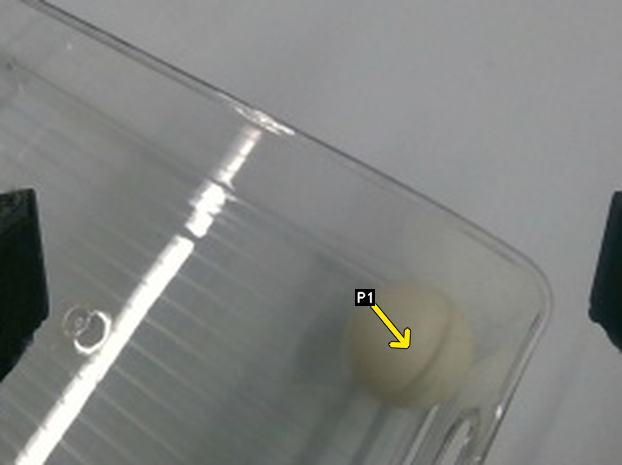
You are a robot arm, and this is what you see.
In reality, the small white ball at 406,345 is 3.7 centimetres wide.
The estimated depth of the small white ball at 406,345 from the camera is 16.8 centimetres.
